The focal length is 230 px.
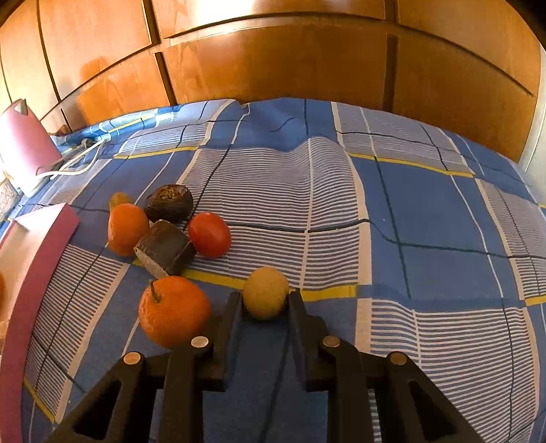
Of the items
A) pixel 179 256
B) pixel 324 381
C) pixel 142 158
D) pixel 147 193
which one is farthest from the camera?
pixel 142 158

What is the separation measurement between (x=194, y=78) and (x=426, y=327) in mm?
446

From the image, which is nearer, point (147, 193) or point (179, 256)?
point (179, 256)

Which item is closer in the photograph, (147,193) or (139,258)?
(139,258)

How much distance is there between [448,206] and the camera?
0.16 meters

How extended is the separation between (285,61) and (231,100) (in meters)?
0.11

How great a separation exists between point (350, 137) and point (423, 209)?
4.73 inches

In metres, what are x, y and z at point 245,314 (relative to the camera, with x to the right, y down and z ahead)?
(-0.015, 0.051, 0.115)

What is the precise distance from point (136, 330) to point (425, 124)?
406mm

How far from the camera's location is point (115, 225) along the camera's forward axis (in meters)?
0.13

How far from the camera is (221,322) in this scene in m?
0.09

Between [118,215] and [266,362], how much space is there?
0.14 meters

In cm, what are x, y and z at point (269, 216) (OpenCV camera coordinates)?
(-0.3, -0.4, 16.5)

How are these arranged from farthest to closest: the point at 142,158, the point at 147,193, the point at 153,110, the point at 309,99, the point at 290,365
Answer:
the point at 153,110, the point at 309,99, the point at 142,158, the point at 147,193, the point at 290,365

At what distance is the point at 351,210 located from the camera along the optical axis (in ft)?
0.47

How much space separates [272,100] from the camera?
306mm

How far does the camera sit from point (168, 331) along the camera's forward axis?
8.6 cm

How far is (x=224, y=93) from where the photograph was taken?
33.8cm

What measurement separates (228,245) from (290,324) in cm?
6.6

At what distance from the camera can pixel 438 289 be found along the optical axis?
0.365 feet

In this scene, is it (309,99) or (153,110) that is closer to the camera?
(309,99)

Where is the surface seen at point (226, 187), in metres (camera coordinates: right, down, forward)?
(-0.041, -0.030, 0.192)

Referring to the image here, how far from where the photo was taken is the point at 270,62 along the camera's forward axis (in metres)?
0.29
